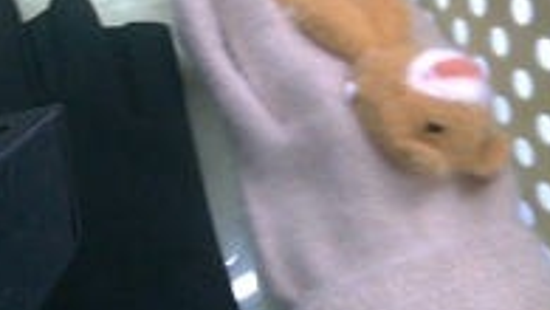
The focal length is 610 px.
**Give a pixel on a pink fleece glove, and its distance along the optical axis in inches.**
[385, 249], 6.3 inches

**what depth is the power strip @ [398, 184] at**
This image doesn't seem to have a power strip in it.

